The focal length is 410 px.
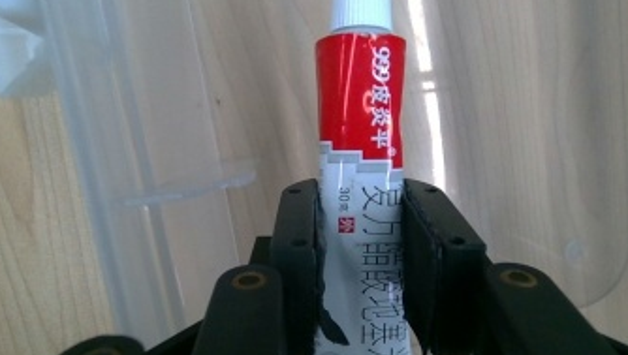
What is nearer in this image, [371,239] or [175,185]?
[371,239]

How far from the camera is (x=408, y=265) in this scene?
0.09 meters

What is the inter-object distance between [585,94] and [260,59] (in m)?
0.14

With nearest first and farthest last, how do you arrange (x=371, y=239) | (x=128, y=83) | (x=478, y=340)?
(x=478, y=340), (x=371, y=239), (x=128, y=83)

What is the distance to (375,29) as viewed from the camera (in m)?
0.09

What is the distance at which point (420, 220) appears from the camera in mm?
81

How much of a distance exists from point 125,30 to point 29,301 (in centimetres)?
10.8

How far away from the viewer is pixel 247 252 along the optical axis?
16.4cm

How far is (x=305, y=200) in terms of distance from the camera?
9.2cm

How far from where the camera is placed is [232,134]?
15.8 cm

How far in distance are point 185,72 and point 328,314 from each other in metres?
0.11

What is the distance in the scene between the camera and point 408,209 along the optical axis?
8.8 centimetres

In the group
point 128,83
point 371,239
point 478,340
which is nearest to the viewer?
point 478,340

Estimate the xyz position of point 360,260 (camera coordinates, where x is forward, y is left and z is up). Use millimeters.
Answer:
(90, -10, -18)

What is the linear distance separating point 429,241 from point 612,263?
161 mm

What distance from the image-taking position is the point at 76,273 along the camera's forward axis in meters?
0.16

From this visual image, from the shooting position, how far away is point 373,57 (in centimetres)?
8.8

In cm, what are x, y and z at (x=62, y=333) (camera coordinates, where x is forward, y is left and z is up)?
(15.9, 9.7, -6.1)

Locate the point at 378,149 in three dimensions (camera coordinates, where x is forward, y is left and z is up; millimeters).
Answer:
(90, -14, 6)

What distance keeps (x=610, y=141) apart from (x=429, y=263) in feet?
0.50

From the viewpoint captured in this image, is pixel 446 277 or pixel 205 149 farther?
pixel 205 149

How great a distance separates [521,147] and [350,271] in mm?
120

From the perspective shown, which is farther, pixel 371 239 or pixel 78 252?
pixel 78 252
